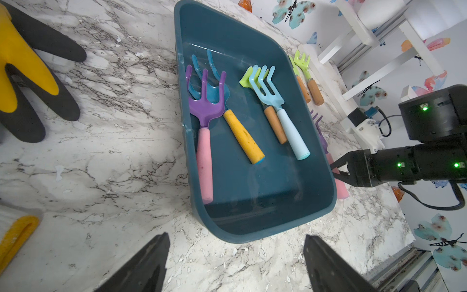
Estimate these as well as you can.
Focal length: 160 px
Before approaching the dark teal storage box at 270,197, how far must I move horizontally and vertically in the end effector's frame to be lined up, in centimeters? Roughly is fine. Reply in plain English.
The alignment correction needed for the dark teal storage box at 270,197 in the gripper's frame is 6 centimeters right and 11 centimeters down.
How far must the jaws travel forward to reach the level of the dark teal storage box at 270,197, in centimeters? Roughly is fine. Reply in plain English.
The remaining forward travel before the fingers are even with the dark teal storage box at 270,197 is 16 centimeters.
